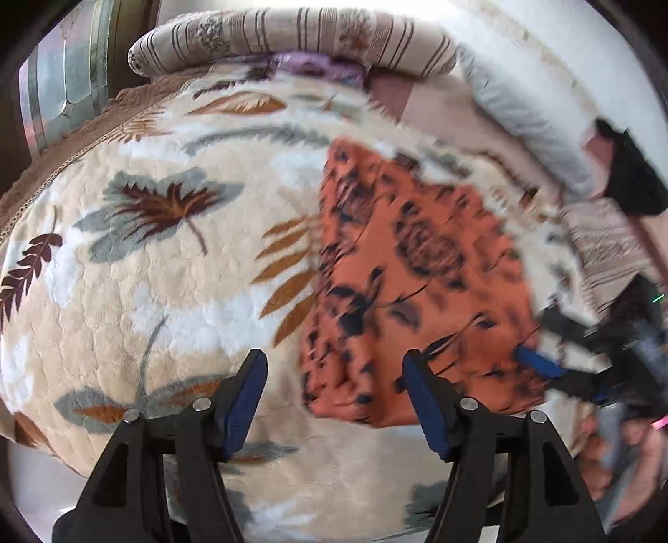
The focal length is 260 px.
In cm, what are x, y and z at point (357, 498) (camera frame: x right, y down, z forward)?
(1.4, 12.4, 11.2)

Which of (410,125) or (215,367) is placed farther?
(410,125)

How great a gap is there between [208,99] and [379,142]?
0.303 meters

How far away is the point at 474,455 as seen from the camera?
0.163 feet

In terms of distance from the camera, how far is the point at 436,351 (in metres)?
0.154

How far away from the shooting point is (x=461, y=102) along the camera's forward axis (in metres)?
0.483

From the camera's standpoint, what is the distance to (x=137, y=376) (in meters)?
0.102

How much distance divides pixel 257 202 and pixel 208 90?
354mm

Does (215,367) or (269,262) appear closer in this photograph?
(215,367)

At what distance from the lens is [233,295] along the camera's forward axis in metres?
0.148

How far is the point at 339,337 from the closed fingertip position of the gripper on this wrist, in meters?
0.009

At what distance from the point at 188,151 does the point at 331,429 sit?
11.20 inches

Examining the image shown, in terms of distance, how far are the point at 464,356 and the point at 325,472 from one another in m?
0.119

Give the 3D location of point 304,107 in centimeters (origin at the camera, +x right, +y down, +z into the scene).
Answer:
(-5.0, -31.4, 36.7)

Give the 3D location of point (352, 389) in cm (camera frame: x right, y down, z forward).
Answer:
(1.0, 5.1, 12.1)

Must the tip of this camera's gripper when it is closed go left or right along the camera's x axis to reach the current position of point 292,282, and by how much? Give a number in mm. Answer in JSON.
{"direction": "left", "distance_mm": 26}

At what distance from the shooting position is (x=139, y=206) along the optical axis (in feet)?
0.506

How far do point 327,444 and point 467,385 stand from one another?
0.100 m

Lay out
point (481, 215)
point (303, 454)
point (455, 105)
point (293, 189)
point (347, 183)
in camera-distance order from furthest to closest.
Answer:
point (455, 105) → point (481, 215) → point (293, 189) → point (347, 183) → point (303, 454)

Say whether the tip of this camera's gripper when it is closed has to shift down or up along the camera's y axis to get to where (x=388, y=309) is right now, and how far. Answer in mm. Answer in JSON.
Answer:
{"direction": "up", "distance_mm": 21}

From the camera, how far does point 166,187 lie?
17.5 cm

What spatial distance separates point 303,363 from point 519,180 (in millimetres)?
796

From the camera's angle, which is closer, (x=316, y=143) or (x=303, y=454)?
(x=303, y=454)

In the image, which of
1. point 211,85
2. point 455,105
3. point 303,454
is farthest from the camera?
point 455,105

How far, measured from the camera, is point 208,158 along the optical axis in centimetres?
21.5

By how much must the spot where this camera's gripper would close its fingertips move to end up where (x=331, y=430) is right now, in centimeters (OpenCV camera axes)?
(-0.1, 4.5, -0.4)

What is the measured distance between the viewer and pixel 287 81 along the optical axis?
0.415m
